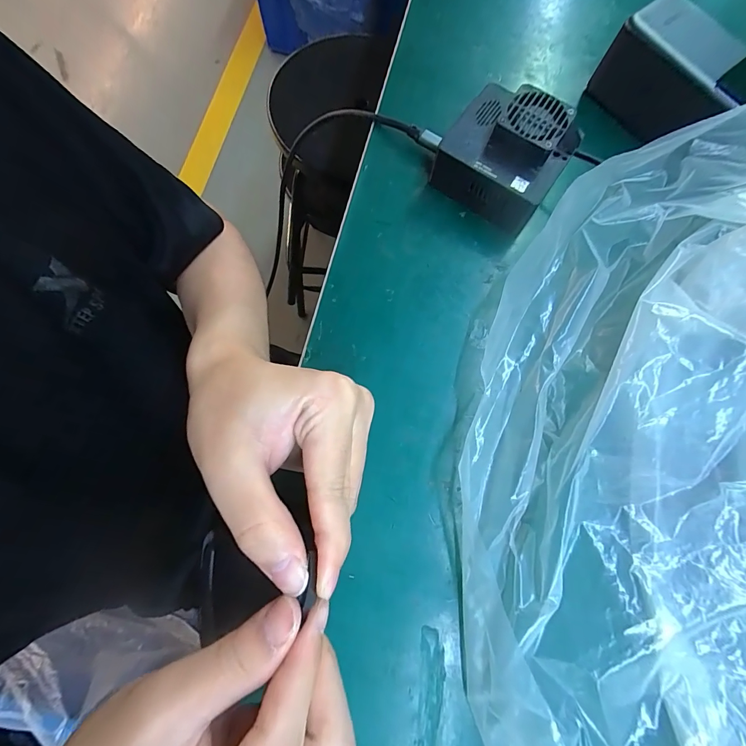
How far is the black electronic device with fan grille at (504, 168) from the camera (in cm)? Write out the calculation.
Edge pixels: (545, 91), (467, 208)
Actual span ≈ 9.5 cm
Span in the image = sqrt((545 - 467)^2 + (208 - 91)^2) = 141 px
Focal length ≈ 370 px
Distance = focal length * actual span / span in the image = 370 * 9.5 / 141 = 24.9 cm
